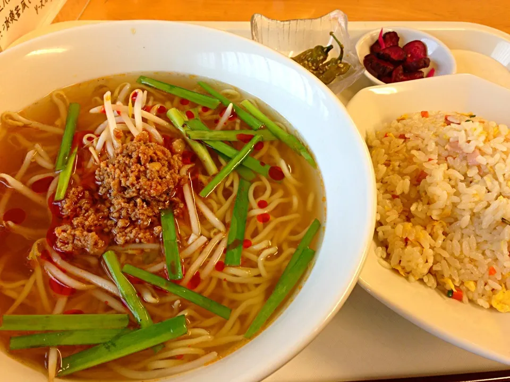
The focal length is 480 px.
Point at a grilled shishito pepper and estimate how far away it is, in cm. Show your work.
Pixel: (332, 66)
Edges: (324, 83), (342, 45)
Size in the image = sqrt((342 - 324)^2 + (83 - 45)^2) = 42 px
True size ≈ 3.0 cm
Distance from the camera = focal length * true size / size in the image = 480 * 3.0 / 42 = 34.3 cm
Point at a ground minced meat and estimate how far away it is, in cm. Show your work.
Pixel: (124, 198)
Edges: (61, 249), (179, 155)
Size in the image = sqrt((179 - 61)^2 + (249 - 155)^2) = 151 px
True size ≈ 8.0 cm
Distance from the camera = focal length * true size / size in the image = 480 * 8.0 / 151 = 25.4 cm
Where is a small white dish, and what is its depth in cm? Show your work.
Pixel: (408, 36)
Edges: (357, 42), (455, 58)
Size in the image = sqrt((455 - 357)^2 + (58 - 42)^2) = 99 px
True size ≈ 7.9 cm
Distance from the camera = focal length * true size / size in the image = 480 * 7.9 / 99 = 38.3 cm
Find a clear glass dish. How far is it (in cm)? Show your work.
Pixel: (310, 38)
Edges: (252, 19), (363, 68)
Size in the image = sqrt((363 - 252)^2 + (68 - 19)^2) = 121 px
True size ≈ 9.5 cm
Distance from the camera = focal length * true size / size in the image = 480 * 9.5 / 121 = 37.7 cm
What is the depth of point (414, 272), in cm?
26.9
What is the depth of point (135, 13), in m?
0.404
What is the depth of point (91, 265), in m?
0.252
